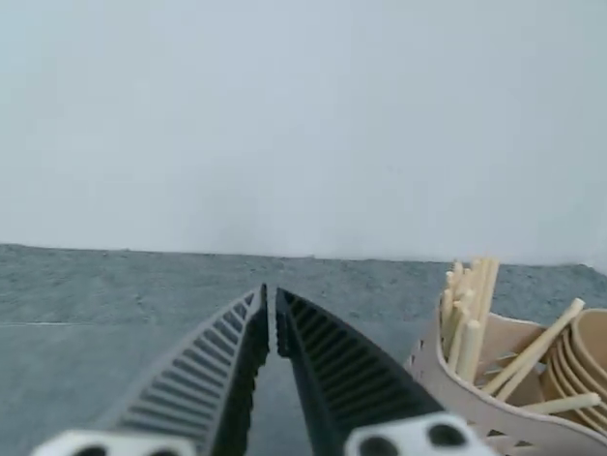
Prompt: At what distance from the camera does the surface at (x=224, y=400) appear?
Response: About 8.5 cm.

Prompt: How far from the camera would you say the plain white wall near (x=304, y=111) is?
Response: About 43.8 cm.

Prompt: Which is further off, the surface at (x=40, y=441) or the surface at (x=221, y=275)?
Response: The surface at (x=221, y=275).

